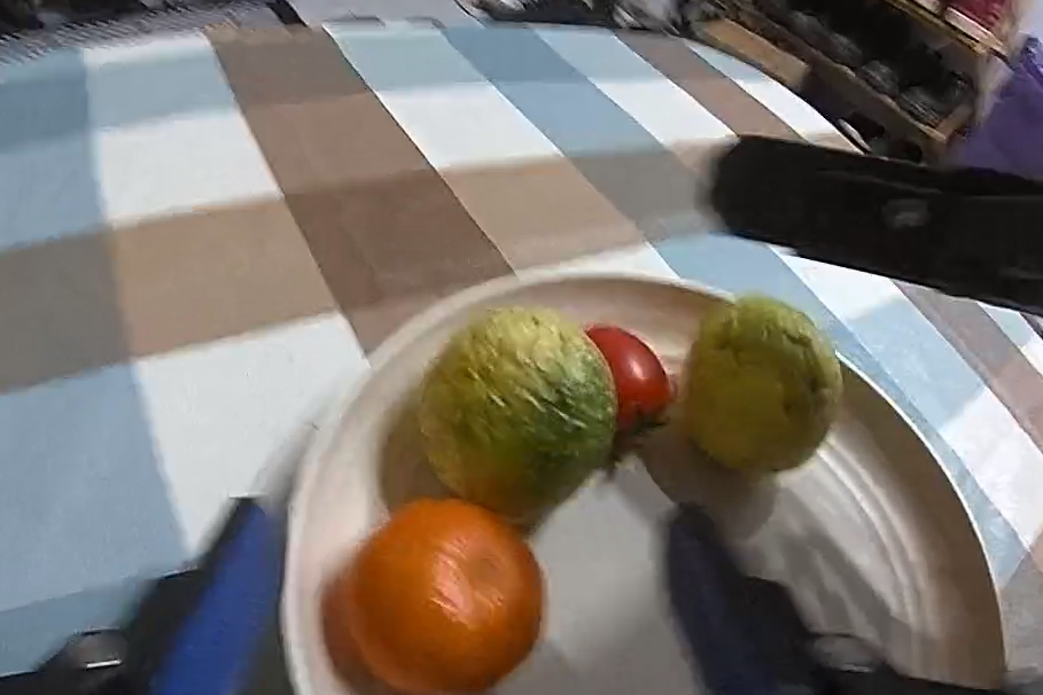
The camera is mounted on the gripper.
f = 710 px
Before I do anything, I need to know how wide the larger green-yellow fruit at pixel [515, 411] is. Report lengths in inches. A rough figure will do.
It's about 2 in across.
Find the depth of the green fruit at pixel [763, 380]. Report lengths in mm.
Somewhere near 174 mm.
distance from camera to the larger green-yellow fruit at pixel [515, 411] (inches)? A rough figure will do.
Roughly 6 in.
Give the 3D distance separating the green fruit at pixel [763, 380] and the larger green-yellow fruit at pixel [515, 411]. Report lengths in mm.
Around 72 mm, point to point.
